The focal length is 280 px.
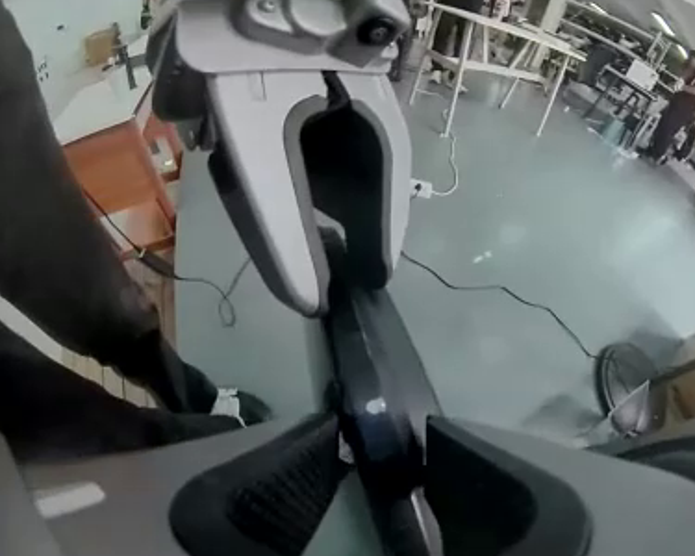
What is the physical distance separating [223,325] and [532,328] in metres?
1.072

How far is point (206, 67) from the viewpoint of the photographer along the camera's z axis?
2.84 inches

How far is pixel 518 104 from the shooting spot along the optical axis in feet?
7.210

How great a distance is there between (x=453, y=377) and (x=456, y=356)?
0.229 feet

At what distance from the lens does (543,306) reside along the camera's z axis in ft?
3.087

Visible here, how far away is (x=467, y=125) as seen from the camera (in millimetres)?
1764

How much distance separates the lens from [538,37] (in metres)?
1.146

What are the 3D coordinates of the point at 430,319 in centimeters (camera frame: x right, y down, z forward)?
(28.1, 14.2, 91.0)

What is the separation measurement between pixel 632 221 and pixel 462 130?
138.8cm

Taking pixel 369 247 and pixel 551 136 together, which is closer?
pixel 369 247

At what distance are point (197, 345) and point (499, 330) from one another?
0.997 meters

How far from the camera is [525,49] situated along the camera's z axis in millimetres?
1411

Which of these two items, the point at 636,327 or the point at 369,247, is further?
the point at 636,327

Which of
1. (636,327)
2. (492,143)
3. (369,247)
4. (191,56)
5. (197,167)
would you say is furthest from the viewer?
(492,143)

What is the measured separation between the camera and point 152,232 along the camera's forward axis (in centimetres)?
116.4

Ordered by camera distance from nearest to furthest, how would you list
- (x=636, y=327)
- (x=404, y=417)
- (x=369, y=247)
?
(x=404, y=417), (x=369, y=247), (x=636, y=327)

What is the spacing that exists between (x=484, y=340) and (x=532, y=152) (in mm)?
1615

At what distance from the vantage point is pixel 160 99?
0.096 meters

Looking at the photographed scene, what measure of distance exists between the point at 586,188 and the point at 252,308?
2.167m

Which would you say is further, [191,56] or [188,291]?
[188,291]

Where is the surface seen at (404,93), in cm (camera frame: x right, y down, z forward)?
(42.8, -148.4, 196.9)

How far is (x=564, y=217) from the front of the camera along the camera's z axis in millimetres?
1265

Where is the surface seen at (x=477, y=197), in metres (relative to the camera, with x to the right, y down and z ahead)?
(0.650, -0.414, 1.290)
